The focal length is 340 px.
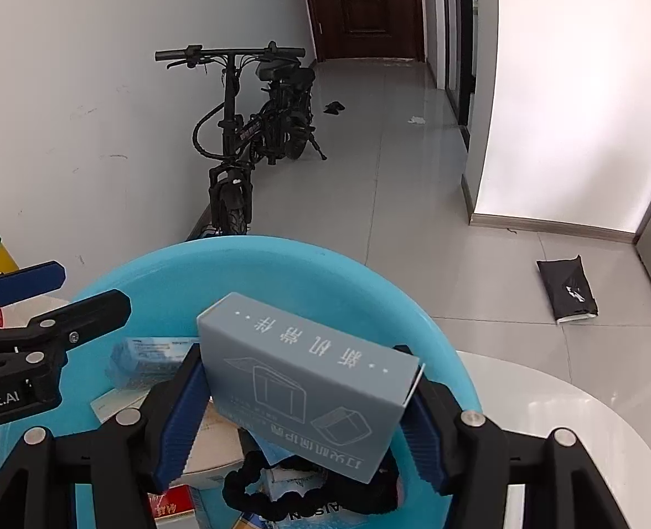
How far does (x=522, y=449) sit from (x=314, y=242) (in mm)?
1387

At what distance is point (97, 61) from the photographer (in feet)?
2.52

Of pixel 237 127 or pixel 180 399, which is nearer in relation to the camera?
pixel 180 399

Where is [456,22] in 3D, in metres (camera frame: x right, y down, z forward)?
(0.903, -1.572, 1.696)

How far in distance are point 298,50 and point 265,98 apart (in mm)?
1276

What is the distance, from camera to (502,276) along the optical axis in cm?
120.7

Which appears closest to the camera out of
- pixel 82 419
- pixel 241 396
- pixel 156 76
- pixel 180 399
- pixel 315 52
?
pixel 180 399

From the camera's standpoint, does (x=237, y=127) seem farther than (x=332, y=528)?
Yes

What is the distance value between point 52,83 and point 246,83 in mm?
1372

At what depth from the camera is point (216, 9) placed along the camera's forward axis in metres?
1.37

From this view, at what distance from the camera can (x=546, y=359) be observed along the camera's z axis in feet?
3.12

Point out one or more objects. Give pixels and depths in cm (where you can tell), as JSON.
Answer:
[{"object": "black hair tie", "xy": [253, 492]}, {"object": "grey box", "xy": [304, 379], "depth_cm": 9.0}]

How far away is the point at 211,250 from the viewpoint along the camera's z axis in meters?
0.23

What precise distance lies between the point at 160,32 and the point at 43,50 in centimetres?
59.9

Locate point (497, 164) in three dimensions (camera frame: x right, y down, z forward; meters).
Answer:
(0.693, -0.392, 1.195)

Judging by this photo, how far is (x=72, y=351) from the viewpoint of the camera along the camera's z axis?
20.1cm

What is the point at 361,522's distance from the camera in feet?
0.53

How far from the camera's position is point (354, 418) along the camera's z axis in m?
0.09
